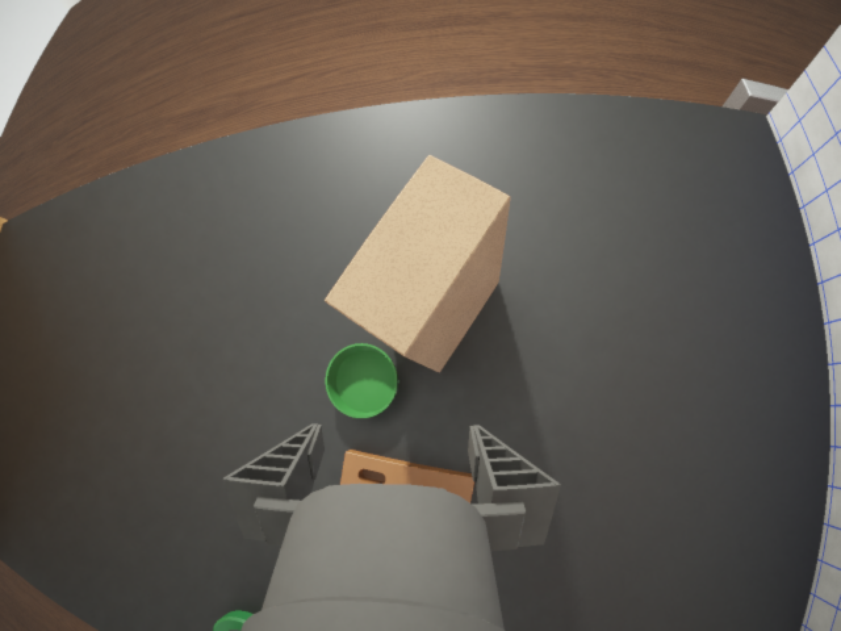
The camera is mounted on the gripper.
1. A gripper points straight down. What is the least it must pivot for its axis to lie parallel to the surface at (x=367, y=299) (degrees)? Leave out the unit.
90
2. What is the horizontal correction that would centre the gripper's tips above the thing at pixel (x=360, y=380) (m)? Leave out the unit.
0.074
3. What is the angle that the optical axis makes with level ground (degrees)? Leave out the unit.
77
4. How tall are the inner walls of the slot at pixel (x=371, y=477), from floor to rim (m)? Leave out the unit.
0.015
